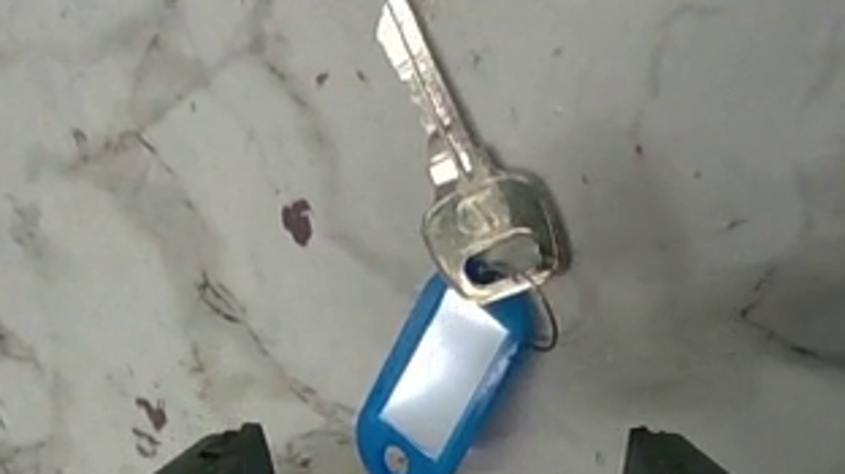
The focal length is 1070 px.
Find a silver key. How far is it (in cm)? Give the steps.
Pixel: (491, 226)
Opposite edges: (383, 10), (523, 291)
Size in the image = sqrt((523 - 383)**2 + (291 - 10)**2) = 314 px
Real size ~ 5.3 cm
Depth = focal length * real size / size in the image = 1070 * 5.3 / 314 = 18.1 cm
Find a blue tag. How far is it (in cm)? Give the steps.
Pixel: (456, 356)
Opposite edges: (387, 358), (491, 410)
Size in the image = sqrt((491 - 387)**2 + (410 - 358)**2) = 116 px
Real size ~ 2.2 cm
Depth = focal length * real size / size in the image = 1070 * 2.2 / 116 = 20.3 cm
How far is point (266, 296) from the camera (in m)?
0.22
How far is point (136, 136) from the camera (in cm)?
22.2
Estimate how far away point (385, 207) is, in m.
0.20
